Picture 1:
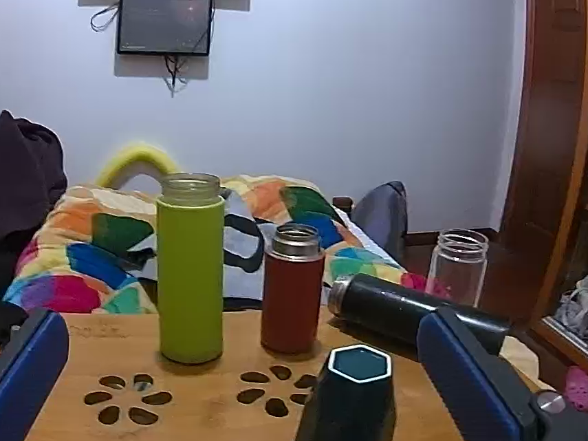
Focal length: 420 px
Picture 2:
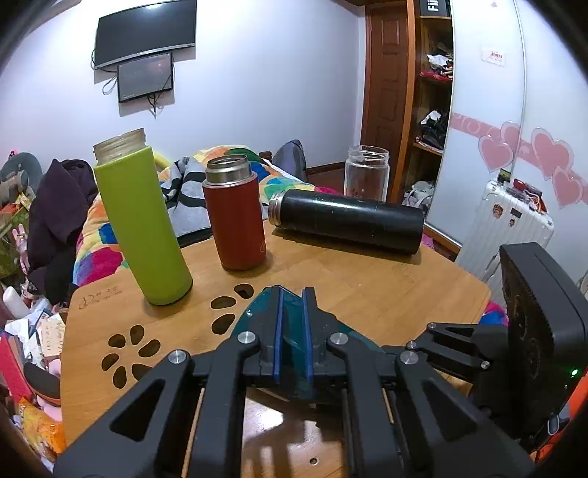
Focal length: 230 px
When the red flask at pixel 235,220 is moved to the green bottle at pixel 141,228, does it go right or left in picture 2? left
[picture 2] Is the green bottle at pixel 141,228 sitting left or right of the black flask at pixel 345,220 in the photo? left
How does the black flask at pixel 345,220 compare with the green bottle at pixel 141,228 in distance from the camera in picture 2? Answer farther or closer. farther
